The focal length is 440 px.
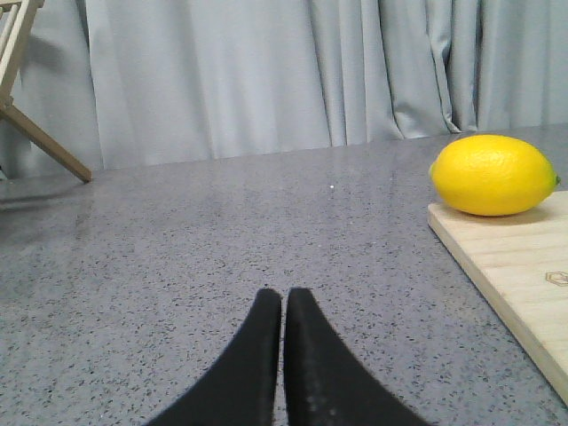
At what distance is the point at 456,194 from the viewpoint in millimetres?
341

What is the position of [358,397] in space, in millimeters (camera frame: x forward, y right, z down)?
(69, 12, 31)

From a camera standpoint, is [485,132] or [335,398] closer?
[335,398]

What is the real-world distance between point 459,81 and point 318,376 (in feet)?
2.232

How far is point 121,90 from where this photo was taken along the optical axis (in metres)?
0.682

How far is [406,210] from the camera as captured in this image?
432 millimetres

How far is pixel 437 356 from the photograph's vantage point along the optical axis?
0.239 metres

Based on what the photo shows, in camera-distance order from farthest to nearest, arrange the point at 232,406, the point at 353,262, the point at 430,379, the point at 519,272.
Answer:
the point at 353,262, the point at 519,272, the point at 430,379, the point at 232,406

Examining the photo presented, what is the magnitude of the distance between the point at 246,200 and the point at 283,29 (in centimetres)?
29.4

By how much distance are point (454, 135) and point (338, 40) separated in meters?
0.234

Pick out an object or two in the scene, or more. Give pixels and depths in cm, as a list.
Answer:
- lemon (493, 174): 32.2 cm

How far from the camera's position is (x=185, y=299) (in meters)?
0.322

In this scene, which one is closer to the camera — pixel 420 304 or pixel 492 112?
pixel 420 304

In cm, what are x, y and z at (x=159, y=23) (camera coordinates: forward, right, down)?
(65.0, -18.5, -25.3)

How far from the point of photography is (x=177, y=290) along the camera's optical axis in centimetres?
33.5

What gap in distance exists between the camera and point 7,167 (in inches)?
28.88

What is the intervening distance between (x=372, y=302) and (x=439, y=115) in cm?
48.0

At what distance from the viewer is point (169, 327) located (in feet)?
0.953
